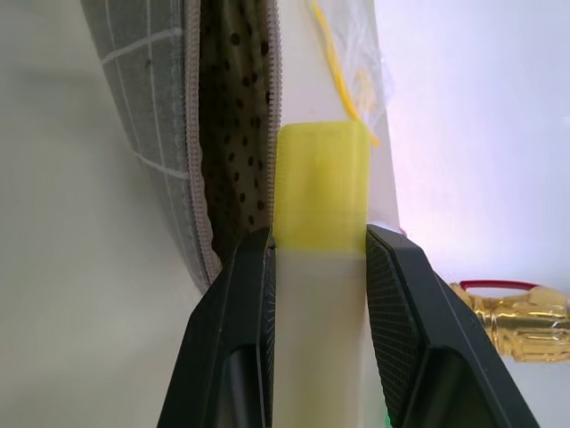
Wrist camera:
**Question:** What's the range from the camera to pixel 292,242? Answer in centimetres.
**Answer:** 9.3

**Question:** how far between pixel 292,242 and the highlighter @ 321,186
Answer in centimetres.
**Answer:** 1.6

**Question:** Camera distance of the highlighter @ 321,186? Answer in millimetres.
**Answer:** 92

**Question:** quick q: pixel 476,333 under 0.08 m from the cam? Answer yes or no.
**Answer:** yes

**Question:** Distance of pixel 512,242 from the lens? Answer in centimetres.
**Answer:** 64.7

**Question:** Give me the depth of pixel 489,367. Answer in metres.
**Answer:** 0.057

